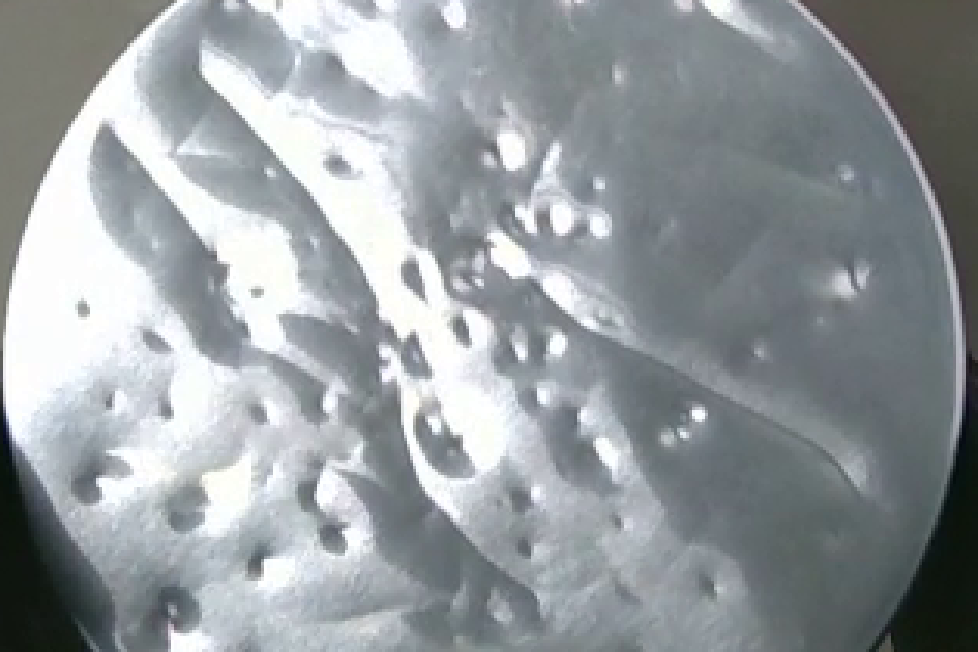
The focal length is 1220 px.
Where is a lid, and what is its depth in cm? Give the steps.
Position in the image: (479, 386)
Opposite edges: (48, 175), (917, 561)
Size in the image = √((917 - 48)² + (561 - 175)²) = 951 px
Actual size ≈ 8.1 cm
Depth = focal length · actual size / size in the image = 1220 · 8.1 / 951 = 10.4 cm
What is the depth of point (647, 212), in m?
0.105
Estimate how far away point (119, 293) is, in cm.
10.4
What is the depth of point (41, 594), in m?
0.115
